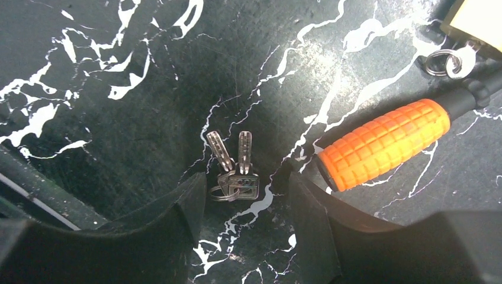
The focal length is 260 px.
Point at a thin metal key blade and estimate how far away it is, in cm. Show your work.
Pixel: (216, 144)
Opposite edges: (210, 132), (229, 170)
Apparent span = sqrt((229 - 210)^2 + (170 - 132)^2) = 42 px
Real span: about 2.6 cm
Depth = focal length * real span / apparent span = 260 * 2.6 / 42 = 16.1 cm
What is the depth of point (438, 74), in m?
0.133
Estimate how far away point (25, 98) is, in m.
0.145
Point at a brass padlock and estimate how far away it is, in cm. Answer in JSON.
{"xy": [473, 20], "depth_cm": 11.6}
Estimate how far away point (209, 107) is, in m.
0.143
